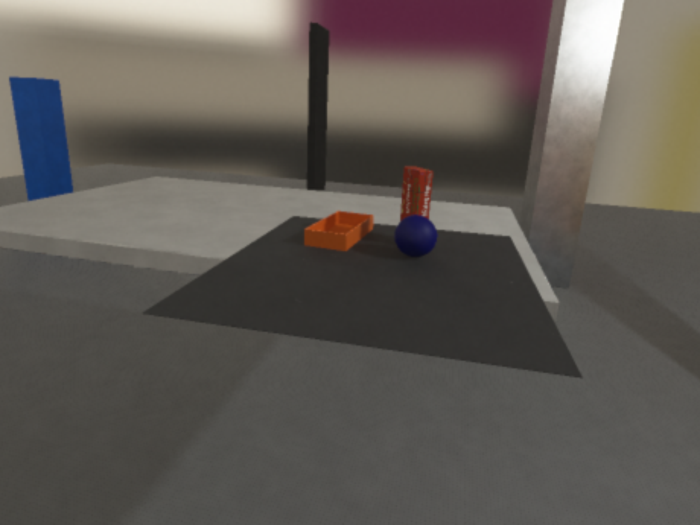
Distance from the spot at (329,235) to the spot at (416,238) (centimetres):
12.2
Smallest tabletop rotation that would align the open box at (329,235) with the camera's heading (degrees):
18
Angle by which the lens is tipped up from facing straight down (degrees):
71
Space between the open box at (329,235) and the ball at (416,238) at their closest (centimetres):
6.2
